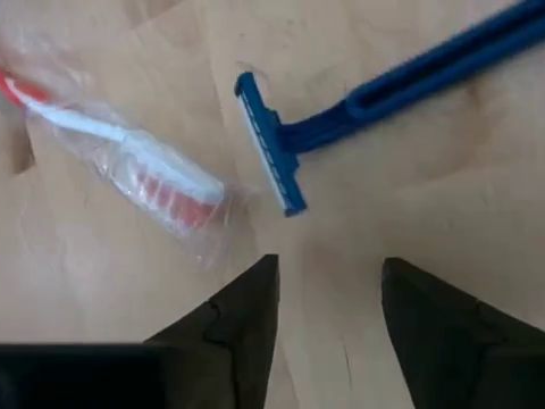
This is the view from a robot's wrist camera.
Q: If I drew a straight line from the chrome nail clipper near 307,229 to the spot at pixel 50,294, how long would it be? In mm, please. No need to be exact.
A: Not found.
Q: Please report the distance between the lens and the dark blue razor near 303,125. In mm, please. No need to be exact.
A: About 109 mm.
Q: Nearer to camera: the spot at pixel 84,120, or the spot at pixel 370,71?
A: The spot at pixel 370,71.
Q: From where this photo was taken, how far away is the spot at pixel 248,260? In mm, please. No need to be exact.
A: About 126 mm.
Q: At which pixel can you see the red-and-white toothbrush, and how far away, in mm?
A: 99,130, 146 mm
